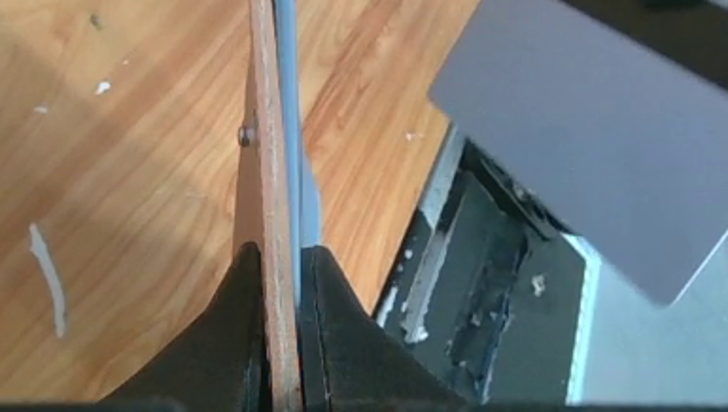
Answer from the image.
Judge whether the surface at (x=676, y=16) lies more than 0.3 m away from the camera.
No.

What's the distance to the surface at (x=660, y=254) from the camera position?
Around 0.143 m.

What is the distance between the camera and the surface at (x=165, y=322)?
Around 0.260 m.

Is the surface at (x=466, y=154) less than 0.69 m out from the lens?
Yes.

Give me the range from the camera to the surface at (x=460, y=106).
Around 0.187 m.

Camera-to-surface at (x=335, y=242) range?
Around 0.331 m.

